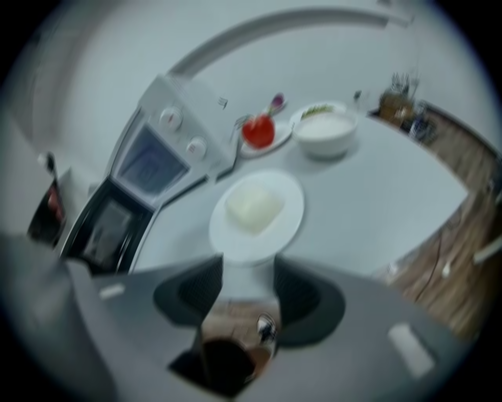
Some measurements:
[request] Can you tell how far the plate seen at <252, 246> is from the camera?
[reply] Roughly 14.4 centimeters
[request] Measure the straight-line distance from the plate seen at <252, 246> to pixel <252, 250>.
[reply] Roughly 0.4 centimeters
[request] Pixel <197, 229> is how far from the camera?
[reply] Roughly 22.9 centimeters
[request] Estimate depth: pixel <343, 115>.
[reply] Roughly 14.1 centimeters
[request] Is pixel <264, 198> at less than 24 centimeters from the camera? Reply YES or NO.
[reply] YES
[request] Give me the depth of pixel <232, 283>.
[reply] Roughly 12.9 centimeters
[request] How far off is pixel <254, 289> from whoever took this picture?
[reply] Roughly 11.2 centimeters
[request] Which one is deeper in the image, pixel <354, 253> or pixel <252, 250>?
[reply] Pixel <252, 250>
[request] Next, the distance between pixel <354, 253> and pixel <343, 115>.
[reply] Roughly 20.4 centimeters
